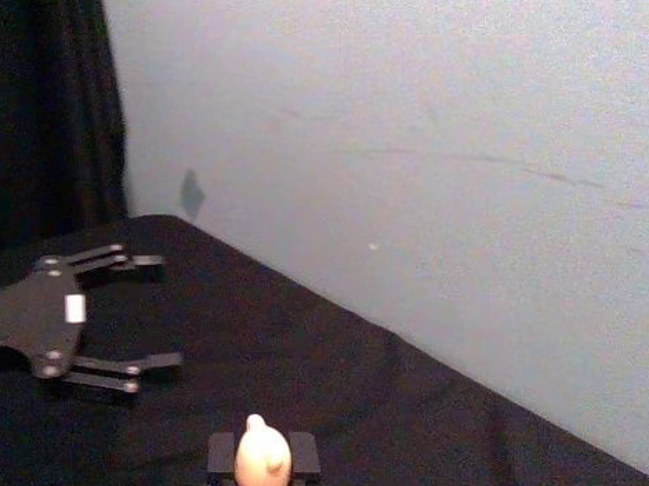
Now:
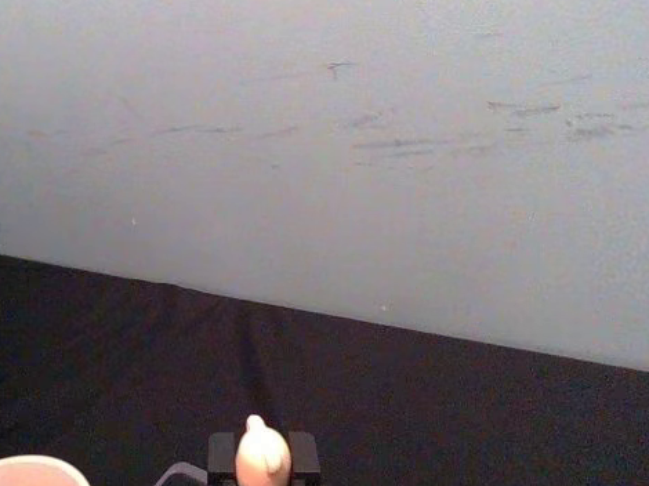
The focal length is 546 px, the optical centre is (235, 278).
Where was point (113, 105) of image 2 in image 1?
[408, 106]
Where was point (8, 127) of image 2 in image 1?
[258, 99]
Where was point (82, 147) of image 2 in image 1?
[341, 143]
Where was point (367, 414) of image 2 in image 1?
out of view
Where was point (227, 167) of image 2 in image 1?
[545, 226]
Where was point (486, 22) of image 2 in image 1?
out of view
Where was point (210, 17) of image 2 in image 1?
[626, 22]
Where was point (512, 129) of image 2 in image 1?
out of view
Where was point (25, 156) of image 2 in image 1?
[265, 135]
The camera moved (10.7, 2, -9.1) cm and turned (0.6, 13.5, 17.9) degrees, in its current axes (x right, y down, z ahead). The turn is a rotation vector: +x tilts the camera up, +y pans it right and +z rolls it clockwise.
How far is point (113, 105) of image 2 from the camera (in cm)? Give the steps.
Match in image 1: (408, 106)
Lens distortion: small
Without the rotation = (408, 106) rotated by (-0.6, -13.5, -17.9) degrees = (218, 94)
Disparity in x = 218 - 113 = 105 px
Pixels from centre = 218 - 235 = -17 px
Depth = (focal length · move right - pixels from centre · move ahead) / disparity = (546 · 10.7 - (-17) · (-9.1)) / 105 = (5842.2 - 154.7) / 105 = 5687.5 / 105 = 54.2 cm
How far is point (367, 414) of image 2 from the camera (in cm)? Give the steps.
Match in image 1: out of view, so can't triangulate
Depth by eye ≈ 38.3 cm
